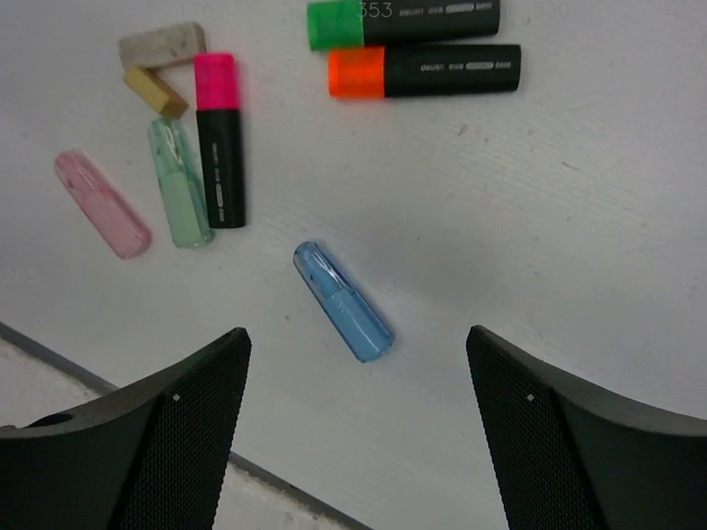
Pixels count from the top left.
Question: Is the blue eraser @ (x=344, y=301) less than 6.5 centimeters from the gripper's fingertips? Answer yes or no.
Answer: No.

